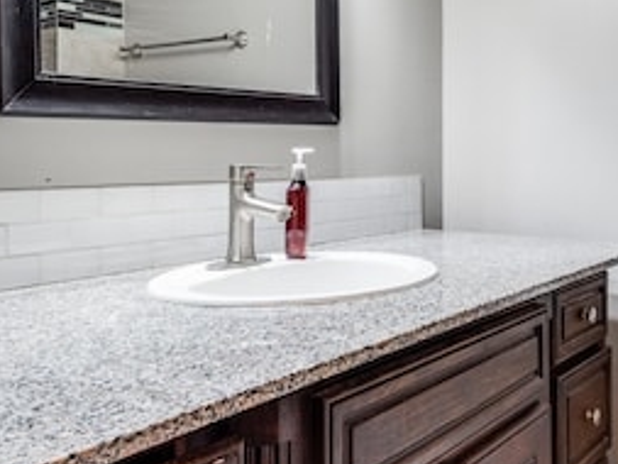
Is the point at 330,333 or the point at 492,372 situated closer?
the point at 330,333

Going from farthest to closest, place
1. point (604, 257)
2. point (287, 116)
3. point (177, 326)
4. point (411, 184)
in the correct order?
point (411, 184) → point (287, 116) → point (604, 257) → point (177, 326)

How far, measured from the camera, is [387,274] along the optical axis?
4.24 feet

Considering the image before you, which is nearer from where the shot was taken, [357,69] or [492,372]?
[492,372]

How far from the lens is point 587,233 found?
170 cm

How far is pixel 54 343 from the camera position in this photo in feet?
2.89

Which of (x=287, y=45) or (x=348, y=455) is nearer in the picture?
(x=348, y=455)

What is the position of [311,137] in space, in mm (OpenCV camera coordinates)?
(15, -223, 1650)

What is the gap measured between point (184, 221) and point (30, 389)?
69cm

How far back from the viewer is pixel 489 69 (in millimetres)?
1868

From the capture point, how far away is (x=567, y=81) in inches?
67.1

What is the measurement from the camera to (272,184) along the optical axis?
1.54 metres

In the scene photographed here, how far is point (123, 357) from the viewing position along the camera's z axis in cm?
81

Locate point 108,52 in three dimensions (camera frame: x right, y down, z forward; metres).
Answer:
(-0.33, -0.31, 1.27)

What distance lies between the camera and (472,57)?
1904 millimetres

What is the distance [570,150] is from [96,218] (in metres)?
1.13

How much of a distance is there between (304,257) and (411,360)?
52 cm

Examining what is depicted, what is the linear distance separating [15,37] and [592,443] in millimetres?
1287

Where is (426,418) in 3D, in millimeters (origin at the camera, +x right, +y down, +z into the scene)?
(162, 246, 949)

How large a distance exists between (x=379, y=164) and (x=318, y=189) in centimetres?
24

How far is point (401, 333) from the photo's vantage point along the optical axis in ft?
2.78

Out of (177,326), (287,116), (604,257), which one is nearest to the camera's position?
(177,326)

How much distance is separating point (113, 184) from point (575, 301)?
88 centimetres
